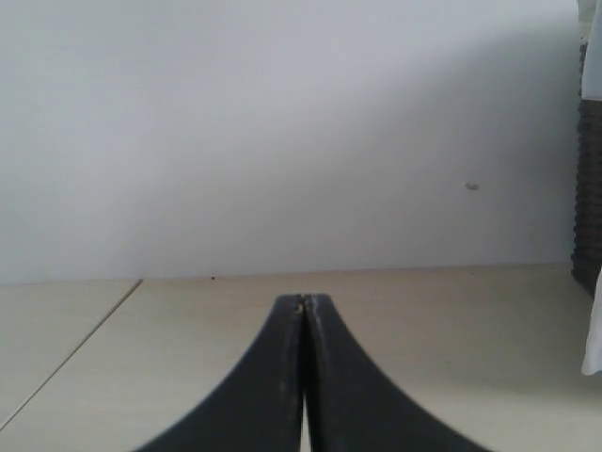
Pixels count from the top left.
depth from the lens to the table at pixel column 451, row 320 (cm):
56.2
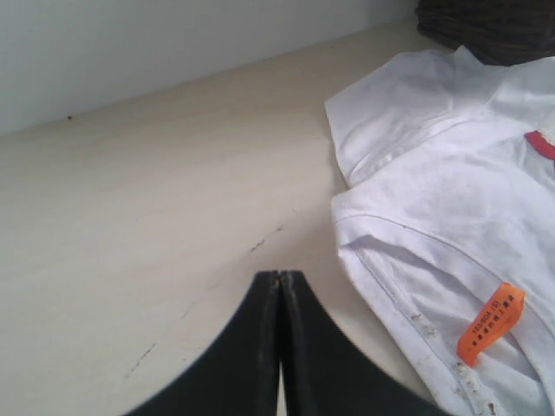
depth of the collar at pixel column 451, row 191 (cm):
31.9
